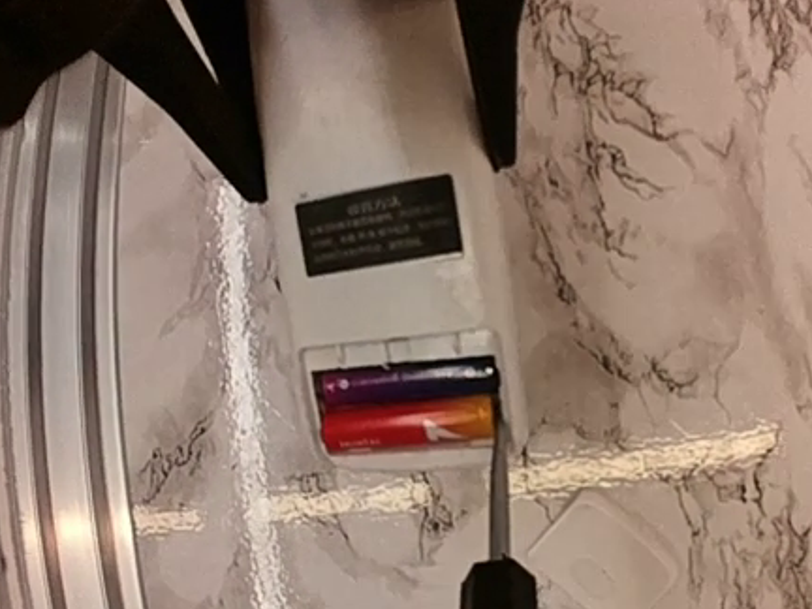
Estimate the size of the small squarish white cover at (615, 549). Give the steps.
Actual size ≈ 3.8 cm
Edges: (573, 599), (642, 519)
Size in the image = √((642 − 573)² + (599 − 519)²) = 106 px
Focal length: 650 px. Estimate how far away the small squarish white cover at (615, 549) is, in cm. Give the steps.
Distance from the camera = focal length × actual size ÷ size in the image = 650 × 3.8 ÷ 106 = 23.3 cm
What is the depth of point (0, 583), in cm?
21.5
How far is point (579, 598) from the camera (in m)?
0.221
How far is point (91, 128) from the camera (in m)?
0.244
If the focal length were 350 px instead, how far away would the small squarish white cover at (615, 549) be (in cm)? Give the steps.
Distance from the camera = focal length × actual size ÷ size in the image = 350 × 3.8 ÷ 106 = 12.5 cm
